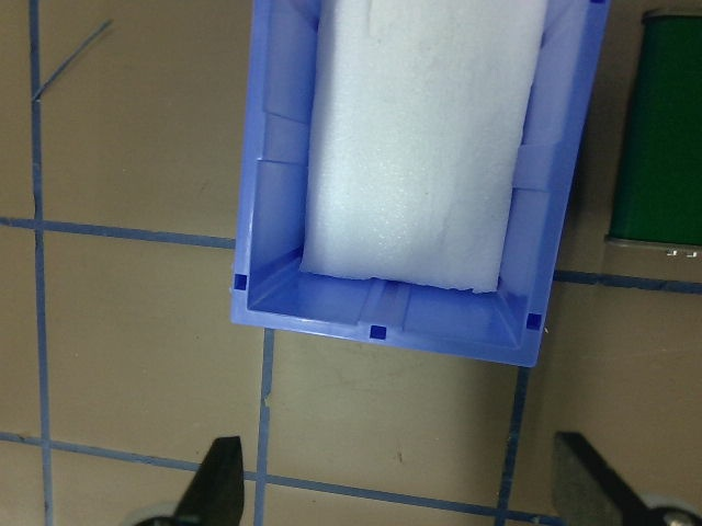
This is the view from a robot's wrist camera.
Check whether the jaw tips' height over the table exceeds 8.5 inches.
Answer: Yes
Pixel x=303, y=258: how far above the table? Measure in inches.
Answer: Its height is 1.2 inches.
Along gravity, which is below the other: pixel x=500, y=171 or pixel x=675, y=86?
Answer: It's pixel x=500, y=171.
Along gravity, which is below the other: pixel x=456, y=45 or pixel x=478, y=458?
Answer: Pixel x=478, y=458 is lower.
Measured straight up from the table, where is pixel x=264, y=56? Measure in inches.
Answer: Its height is 5.4 inches.
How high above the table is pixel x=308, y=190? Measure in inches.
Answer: Its height is 1.2 inches.
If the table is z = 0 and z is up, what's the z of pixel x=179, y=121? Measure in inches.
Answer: It's 0.0 inches up.
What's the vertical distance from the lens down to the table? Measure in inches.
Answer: The camera is at 17.9 inches.
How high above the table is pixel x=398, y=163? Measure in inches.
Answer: Its height is 1.3 inches.
